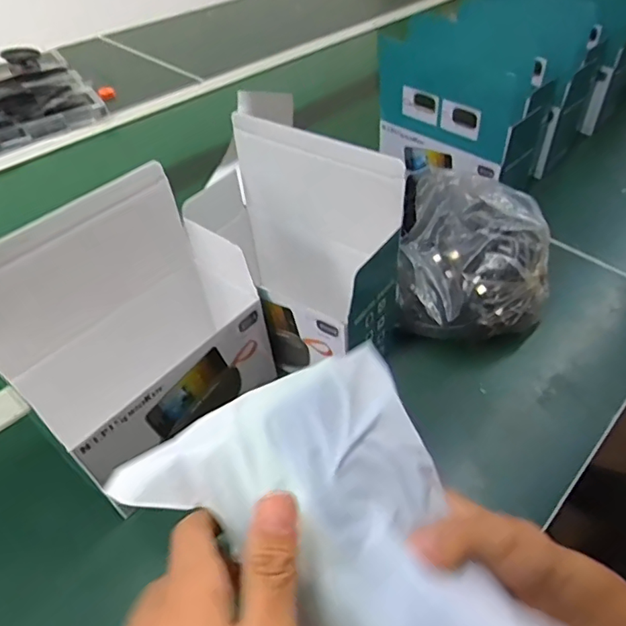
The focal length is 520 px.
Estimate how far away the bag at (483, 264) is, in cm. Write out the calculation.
Endpoints: (473, 174), (473, 339)
Real size ≈ 16.6 cm
Apparent size = 339 − 174 = 165 px
Distance = focal length × real size / apparent size = 520 × 16.6 / 165 = 52.3 cm
